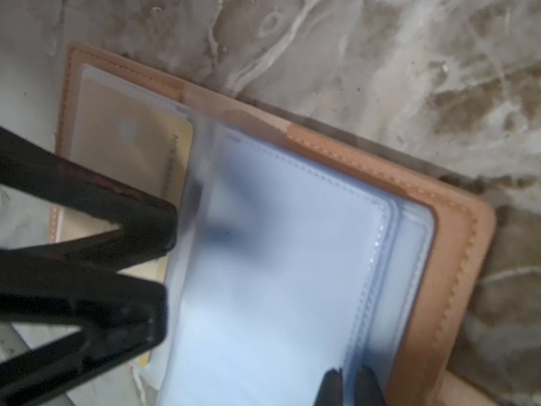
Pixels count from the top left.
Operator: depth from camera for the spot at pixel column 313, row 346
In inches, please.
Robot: 4.1 inches
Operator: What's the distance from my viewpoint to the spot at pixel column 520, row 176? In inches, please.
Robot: 2.9 inches
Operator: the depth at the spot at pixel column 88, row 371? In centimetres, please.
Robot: 9.4 centimetres
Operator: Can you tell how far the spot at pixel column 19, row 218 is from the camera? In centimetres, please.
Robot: 21.5 centimetres
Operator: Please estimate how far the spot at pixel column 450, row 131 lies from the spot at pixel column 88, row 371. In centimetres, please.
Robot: 9.4 centimetres
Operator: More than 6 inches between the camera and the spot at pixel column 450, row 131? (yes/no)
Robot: No
